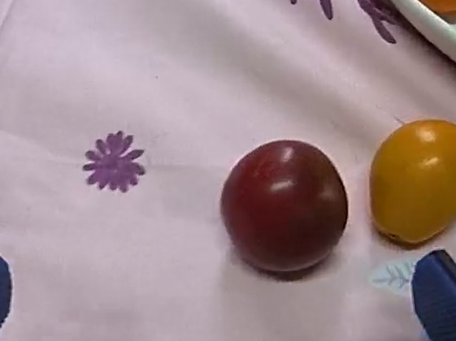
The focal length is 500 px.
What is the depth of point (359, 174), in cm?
17.8
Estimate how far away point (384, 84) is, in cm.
20.2
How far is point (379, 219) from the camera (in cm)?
15.4
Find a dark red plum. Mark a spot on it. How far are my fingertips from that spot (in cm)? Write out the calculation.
Where the fingertips would meet: pixel (209, 241), depth ≈ 13.1 cm
Dark red plum: pixel (284, 205), depth ≈ 14.1 cm
Ahead = object depth − fingertip depth = 14.1 − 13.1 = 1.0 cm
Right of the fingertips ≈ 2.1 cm
Down from the fingertips ≈ -0.8 cm
Straight-line distance = √(ahead² + right² + down²) = √(1.0² + 2.1² + (-0.8)²) = 2.5 cm
